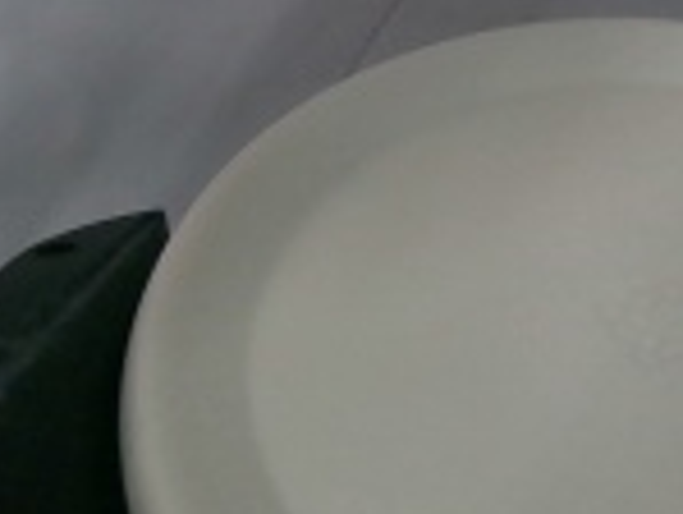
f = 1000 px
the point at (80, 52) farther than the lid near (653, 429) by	9 centimetres
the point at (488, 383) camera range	7 centimetres
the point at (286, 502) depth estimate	7 centimetres
